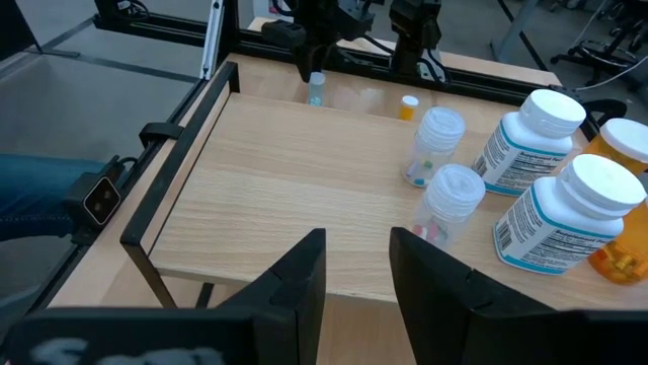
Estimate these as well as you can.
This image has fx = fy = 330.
Question: A vertical line starts at the photo's centre and slides sideways. To reach a side edge without ever crossing the white bottle at pixel (561, 221), which way should it slide, left or right? Answer in JSON.
Answer: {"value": "left"}

Question: If this photo were printed on thin paper and viewed through the back against a light, would the white bottle at pixel (561, 221) appear to the left or right of the small white-capped bottle at pixel (441, 128)? Answer in JSON.
Answer: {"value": "left"}

Question: Which way should the camera pan to bring the small white-capped bottle at pixel (441, 128) to the middle of the frame: left or right? Answer in JSON.
Answer: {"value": "right"}

